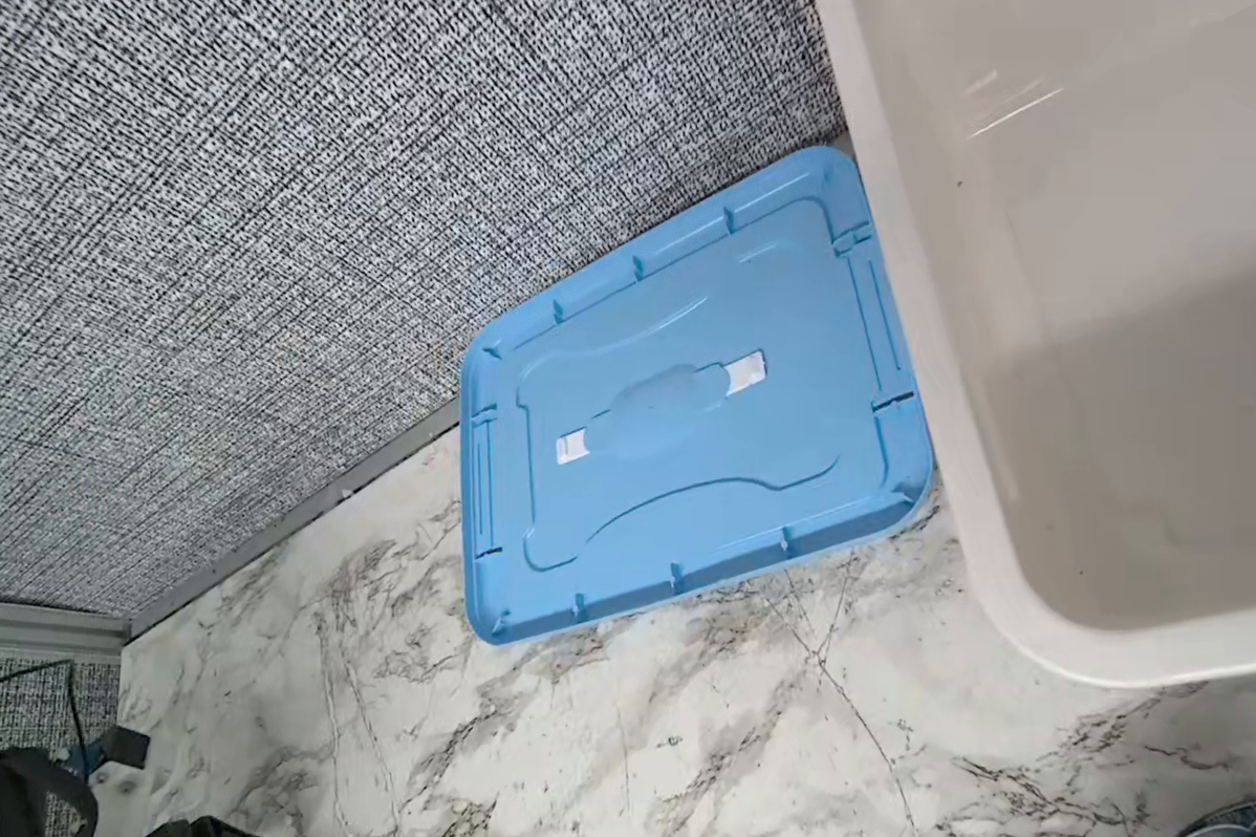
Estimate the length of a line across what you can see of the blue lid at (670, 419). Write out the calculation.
Actual size ≈ 24.4 cm
Edges: (619, 248), (719, 583)
Size in pixels = sqrt((719 - 619)^2 + (583 - 248)^2) = 350 px
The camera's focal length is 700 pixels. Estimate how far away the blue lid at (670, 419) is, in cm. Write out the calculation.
Distance = focal length * actual size / size in pixels = 700 * 24.4 / 350 = 48.8 cm
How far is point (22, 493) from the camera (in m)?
0.607
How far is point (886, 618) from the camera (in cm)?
37.1
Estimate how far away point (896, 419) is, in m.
0.387
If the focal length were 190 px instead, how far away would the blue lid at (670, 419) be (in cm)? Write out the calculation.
Distance = focal length * actual size / size in pixels = 190 * 24.4 / 350 = 13.2 cm
